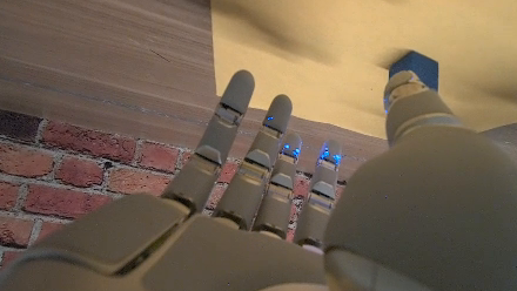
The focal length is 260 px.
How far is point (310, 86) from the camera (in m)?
0.263
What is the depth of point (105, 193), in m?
0.625
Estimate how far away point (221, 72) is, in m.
0.262
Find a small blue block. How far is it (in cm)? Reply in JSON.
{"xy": [416, 62], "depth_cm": 18.9}
